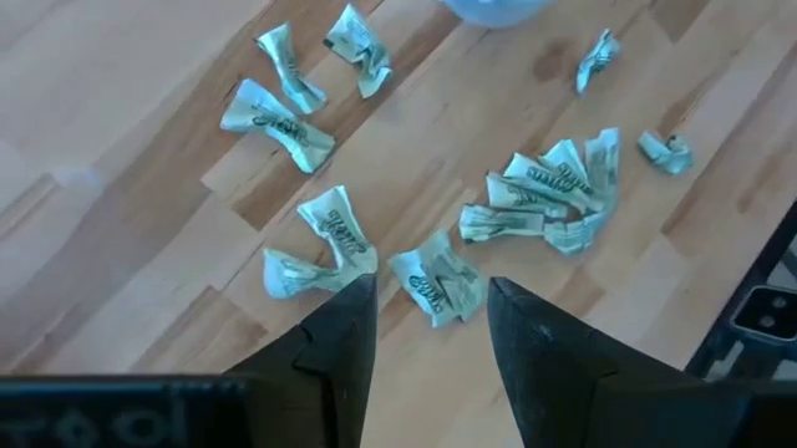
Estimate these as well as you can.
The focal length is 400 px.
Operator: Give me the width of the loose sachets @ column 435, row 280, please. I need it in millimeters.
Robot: 43
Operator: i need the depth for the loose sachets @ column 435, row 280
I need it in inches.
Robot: 10
